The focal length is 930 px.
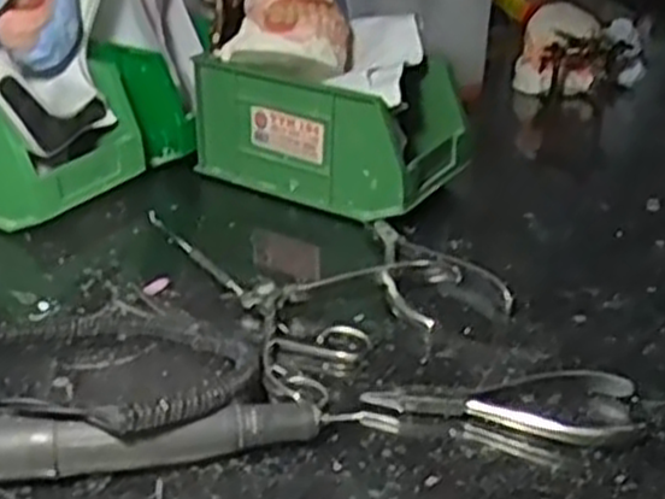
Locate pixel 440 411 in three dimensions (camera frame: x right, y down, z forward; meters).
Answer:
(0.050, 0.076, 0.440)

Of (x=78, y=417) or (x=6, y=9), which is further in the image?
(x=6, y=9)

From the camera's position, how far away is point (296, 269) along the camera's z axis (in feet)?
2.193

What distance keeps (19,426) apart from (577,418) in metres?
0.255

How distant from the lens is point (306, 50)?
1.975 ft

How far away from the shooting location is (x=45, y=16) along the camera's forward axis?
567mm

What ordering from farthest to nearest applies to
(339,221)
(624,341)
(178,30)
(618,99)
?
(618,99) > (178,30) > (339,221) > (624,341)

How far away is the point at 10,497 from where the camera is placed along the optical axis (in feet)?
1.258

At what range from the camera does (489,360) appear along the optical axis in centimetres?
48.2

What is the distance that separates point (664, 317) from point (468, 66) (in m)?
0.355

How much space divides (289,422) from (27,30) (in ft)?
1.020

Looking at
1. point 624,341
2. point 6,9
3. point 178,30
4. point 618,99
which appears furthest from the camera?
point 618,99

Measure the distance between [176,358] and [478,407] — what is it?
0.502ft

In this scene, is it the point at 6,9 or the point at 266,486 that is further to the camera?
the point at 6,9

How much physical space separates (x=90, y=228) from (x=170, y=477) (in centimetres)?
25.0

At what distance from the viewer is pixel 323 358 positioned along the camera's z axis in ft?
1.573

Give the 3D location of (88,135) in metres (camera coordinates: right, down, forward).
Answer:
(-0.168, -0.078, 0.637)

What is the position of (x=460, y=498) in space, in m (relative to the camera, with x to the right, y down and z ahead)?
(0.054, 0.104, 0.392)

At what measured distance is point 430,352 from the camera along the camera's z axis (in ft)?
1.613

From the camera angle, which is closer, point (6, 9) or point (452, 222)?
point (6, 9)

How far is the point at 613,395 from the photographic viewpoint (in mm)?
451

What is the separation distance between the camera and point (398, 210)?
595 mm

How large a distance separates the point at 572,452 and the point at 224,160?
34.5 centimetres
